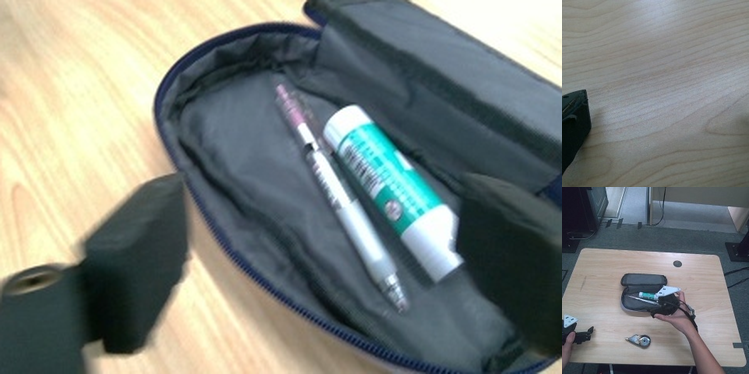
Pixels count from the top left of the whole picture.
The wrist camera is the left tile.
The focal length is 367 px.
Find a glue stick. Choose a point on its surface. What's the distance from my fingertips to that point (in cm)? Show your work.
Where the fingertips would meet: at (320, 192), depth ≈ 11.2 cm
Glue stick: at (394, 191), depth ≈ 17.1 cm
Ahead = object depth - fingertip depth = 17.1 - 11.2 = 5.9 cm
Right of the fingertips ≈ 3.9 cm
Down from the fingertips ≈ 0.3 cm
Total distance = √(ahead² + right² + down²) = √(5.9² + 3.9² + 0.3²) = 7.1 cm
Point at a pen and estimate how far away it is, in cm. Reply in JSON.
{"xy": [340, 197], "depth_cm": 18.5}
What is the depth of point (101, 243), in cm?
6.3
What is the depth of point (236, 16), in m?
0.29
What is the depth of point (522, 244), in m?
0.07
